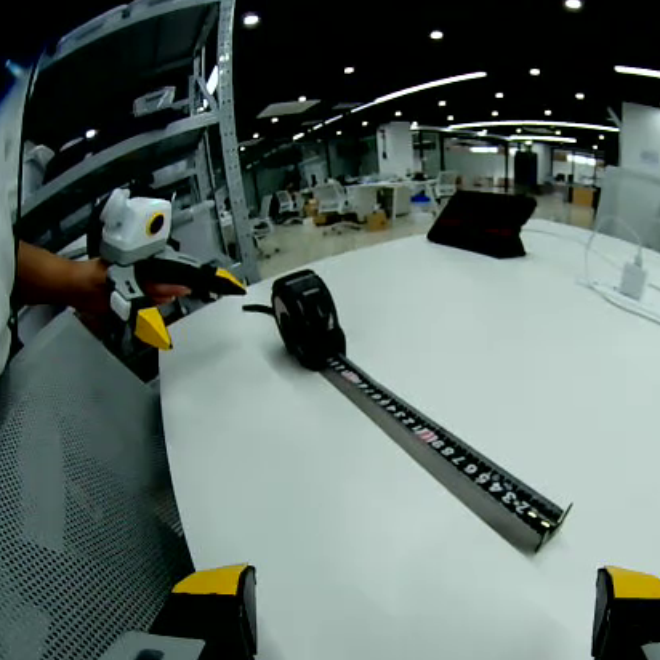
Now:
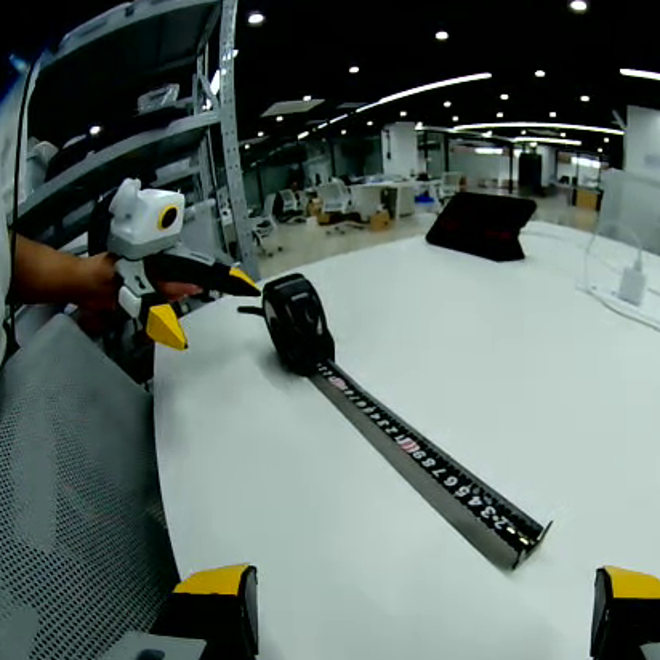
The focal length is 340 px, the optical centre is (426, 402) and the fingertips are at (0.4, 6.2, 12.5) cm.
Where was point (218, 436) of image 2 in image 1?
[230, 432]
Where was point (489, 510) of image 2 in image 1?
[510, 495]
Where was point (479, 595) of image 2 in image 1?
[481, 592]
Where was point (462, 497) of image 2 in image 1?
[483, 483]
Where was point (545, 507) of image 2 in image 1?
[561, 492]
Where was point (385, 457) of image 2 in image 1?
[402, 447]
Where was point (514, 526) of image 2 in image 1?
[536, 510]
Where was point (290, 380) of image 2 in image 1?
[301, 375]
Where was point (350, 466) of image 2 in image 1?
[359, 460]
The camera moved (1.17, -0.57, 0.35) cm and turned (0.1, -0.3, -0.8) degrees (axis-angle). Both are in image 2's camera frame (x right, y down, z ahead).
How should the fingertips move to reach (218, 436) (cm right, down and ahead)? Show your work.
Match in image 1: (230, 432)
Lens distortion: too large to triangulate
Depth by eye ≈ 23.0 cm
Right of the camera ≈ -16.3 cm
Down from the camera ≈ 2.6 cm
Offset = (right, down, depth) - fingertips = (-16.3, 2.6, 23.0) - (0.4, 6.2, 12.5) = (-16.7, -3.6, 10.5) cm
Would the fingertips close on that exact spot? no
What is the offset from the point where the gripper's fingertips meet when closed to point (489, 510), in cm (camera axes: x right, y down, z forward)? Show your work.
Match in image 1: (510, 495)
Lens distortion: small
Corrected for the turn = (510, 495) rotated by (-0.1, 0.3, 0.8) degrees = (511, 497)
Disparity in x = 511 - 489 = 22 px
Pixels from centre = 511 - 426 = 85 px
Depth = (focal length · move right - pixels from centre · move ahead) / disparity = (340 · 1.17 - 85 · 0.35) / 22 = (397.8 - 29.75) / 22 = 368.05 / 22 = 16.7 cm
Right of the camera ≈ 3.2 cm
Down from the camera ≈ 5.5 cm
Offset = (right, down, depth) - fingertips = (3.2, 5.5, 16.7) - (0.4, 6.2, 12.5) = (2.8, -0.7, 4.2) cm
Would the fingertips close on that exact spot? no
